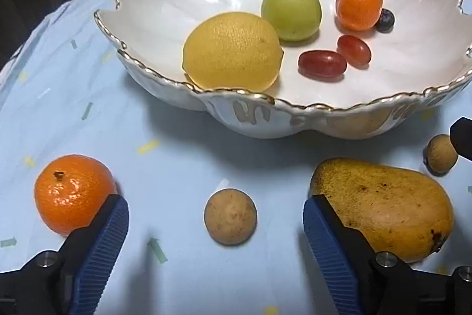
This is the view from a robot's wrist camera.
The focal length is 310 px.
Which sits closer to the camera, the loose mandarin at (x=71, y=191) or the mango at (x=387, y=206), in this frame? mango
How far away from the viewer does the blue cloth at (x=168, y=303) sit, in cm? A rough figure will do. 13
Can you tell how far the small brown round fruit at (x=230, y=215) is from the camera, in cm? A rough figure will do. 14
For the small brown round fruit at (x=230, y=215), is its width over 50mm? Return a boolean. False
